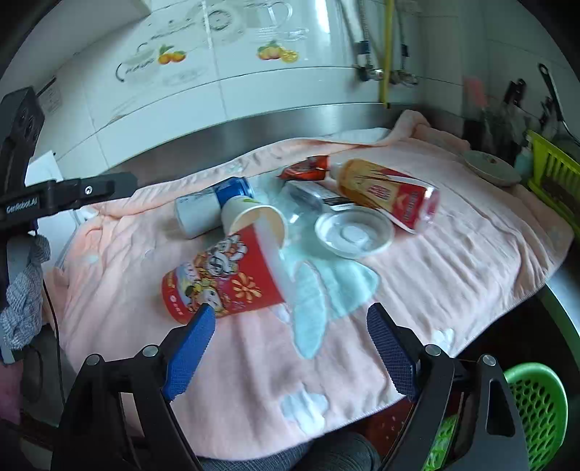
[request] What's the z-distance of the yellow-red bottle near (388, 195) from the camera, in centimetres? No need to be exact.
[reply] 25 cm.
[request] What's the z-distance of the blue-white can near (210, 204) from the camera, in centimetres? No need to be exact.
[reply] 28 cm.
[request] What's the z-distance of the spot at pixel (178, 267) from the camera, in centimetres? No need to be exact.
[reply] 19 cm.
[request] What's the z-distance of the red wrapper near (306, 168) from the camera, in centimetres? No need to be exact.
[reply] 37 cm.
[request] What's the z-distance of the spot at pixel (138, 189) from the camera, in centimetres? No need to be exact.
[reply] 44 cm.
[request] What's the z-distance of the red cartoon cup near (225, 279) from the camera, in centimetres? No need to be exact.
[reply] 17 cm.
